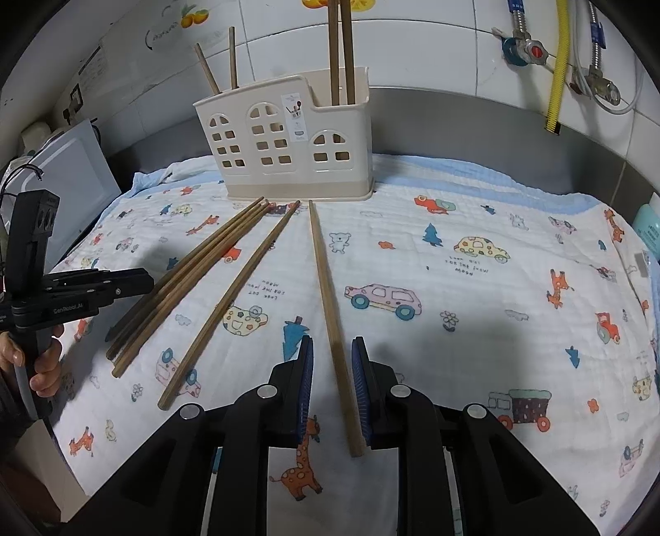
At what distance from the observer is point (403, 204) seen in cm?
25.7

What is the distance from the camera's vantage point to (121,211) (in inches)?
15.44

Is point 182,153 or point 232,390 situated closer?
point 232,390

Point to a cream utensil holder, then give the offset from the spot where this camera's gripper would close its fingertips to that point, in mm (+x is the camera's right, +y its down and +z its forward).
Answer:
[288, 144], offset (-43, -176, 102)

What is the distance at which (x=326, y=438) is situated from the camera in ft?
0.397

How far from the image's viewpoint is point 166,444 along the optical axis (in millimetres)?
50

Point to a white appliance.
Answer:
[69,177]

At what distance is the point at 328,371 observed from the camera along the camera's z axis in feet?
0.485

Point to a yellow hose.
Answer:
(558, 62)

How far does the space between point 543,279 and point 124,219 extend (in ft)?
2.030

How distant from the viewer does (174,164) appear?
0.400m

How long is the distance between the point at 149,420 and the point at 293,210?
0.791 ft

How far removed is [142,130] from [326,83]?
492 mm

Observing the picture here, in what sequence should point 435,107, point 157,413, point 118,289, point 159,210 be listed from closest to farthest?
point 157,413
point 118,289
point 435,107
point 159,210

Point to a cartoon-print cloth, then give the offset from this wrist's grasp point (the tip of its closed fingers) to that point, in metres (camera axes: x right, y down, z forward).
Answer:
(453, 247), offset (0.109, -0.066, 0.075)

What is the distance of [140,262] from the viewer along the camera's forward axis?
253 millimetres

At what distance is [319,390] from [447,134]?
13.45 inches

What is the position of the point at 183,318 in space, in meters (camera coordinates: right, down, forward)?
(-0.123, 0.033, 0.188)

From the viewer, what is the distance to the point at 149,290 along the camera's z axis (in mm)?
199

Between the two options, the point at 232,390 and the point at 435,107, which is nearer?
the point at 232,390

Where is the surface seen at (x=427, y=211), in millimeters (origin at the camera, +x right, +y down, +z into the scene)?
(102, -71, 243)
